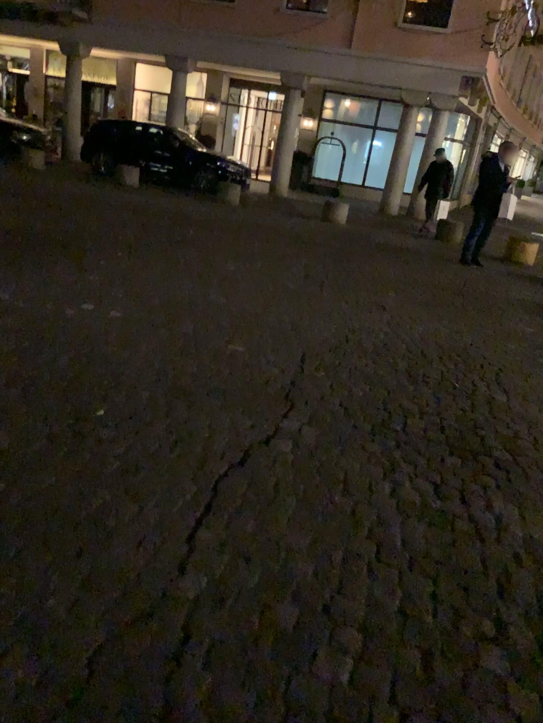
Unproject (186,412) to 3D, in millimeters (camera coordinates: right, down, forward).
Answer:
(-376, 264, 2701)

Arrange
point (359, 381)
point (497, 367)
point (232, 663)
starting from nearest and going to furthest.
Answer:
1. point (232, 663)
2. point (359, 381)
3. point (497, 367)

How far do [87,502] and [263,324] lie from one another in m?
2.39

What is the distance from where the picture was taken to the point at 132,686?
4.44 ft

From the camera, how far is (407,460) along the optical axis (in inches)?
104

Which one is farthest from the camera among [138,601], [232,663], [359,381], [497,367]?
[497,367]

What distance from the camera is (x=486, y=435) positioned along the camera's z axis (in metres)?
3.06

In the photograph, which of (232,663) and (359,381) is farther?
(359,381)

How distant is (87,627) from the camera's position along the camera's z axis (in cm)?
149

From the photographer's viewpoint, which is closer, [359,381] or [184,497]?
[184,497]

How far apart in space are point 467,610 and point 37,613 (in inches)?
47.3

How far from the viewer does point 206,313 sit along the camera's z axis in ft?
13.8

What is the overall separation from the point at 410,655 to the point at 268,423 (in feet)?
4.29

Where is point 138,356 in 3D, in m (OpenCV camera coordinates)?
(-0.71, 0.01, 3.22)

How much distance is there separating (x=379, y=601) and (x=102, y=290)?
316cm

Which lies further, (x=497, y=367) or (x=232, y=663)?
(x=497, y=367)

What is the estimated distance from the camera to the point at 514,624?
1752 mm

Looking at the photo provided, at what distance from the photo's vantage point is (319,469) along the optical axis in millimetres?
2426

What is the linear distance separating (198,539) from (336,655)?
56 centimetres

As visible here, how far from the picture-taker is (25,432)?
2295mm

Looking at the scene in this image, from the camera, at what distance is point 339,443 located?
2.67 m

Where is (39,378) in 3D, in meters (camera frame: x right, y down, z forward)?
(-1.05, 0.11, 2.75)

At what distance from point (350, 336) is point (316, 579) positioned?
262 cm
